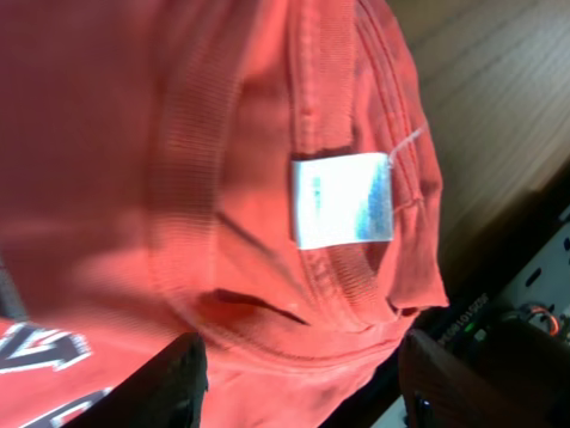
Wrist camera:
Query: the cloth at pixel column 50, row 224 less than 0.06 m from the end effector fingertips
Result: no
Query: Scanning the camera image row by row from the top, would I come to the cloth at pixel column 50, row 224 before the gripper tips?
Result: yes
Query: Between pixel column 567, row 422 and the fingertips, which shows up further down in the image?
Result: pixel column 567, row 422
